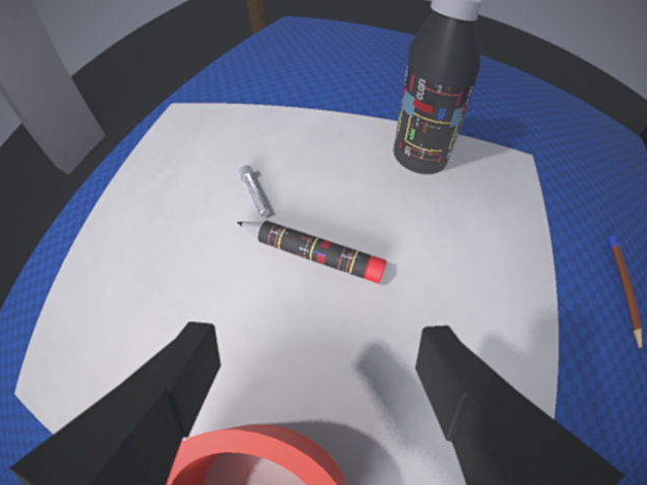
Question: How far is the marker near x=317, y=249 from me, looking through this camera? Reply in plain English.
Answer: The marker near x=317, y=249 sits about 0.193 metres away.

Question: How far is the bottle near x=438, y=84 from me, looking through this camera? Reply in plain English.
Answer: The bottle near x=438, y=84 sits about 0.168 metres away.

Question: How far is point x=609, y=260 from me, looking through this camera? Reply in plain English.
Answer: Point x=609, y=260 sits about 0.195 metres away.

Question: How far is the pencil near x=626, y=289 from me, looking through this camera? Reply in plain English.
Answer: The pencil near x=626, y=289 sits about 0.173 metres away.

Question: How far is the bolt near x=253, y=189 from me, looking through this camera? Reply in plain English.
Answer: The bolt near x=253, y=189 sits about 0.228 metres away.

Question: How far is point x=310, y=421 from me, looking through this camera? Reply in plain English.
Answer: Point x=310, y=421 sits about 0.155 metres away.

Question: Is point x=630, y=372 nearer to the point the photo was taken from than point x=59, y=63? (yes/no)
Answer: yes

